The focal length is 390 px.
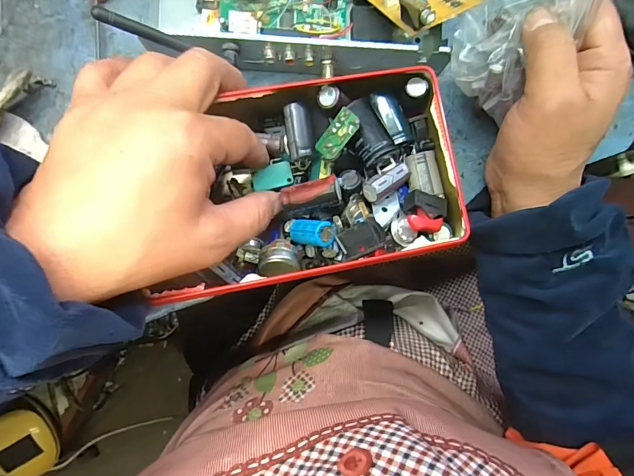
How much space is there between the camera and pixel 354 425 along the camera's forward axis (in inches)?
8.39

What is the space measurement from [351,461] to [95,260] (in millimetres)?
150

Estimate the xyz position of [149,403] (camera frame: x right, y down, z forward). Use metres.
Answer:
(-0.448, 0.443, 1.070)

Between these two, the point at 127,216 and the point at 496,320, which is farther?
the point at 496,320

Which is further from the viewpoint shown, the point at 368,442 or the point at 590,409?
the point at 590,409

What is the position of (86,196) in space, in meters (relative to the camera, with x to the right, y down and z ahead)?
(-0.101, -0.018, 0.176)

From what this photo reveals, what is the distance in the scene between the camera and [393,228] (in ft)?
0.86

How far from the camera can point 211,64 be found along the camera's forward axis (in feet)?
0.71

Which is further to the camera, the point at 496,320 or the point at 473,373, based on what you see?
the point at 473,373

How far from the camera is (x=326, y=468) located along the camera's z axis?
190mm

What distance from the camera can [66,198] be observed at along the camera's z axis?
0.578 feet

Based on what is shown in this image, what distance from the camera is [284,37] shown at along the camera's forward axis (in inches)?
11.00

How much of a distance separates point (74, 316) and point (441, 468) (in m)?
0.17

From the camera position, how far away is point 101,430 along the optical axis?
40.80 inches

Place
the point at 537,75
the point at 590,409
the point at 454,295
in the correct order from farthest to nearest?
the point at 454,295 → the point at 590,409 → the point at 537,75

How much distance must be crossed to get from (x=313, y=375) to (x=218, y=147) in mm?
206

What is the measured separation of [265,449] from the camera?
218 millimetres

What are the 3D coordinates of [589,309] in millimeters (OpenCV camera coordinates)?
(190, 50, 266)

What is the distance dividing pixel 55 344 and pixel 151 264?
0.157ft

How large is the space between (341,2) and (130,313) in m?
0.27

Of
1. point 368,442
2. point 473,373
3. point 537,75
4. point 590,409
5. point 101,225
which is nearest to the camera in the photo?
point 101,225

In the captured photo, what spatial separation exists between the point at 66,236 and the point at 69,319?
0.04 metres

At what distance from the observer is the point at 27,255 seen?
0.516 ft
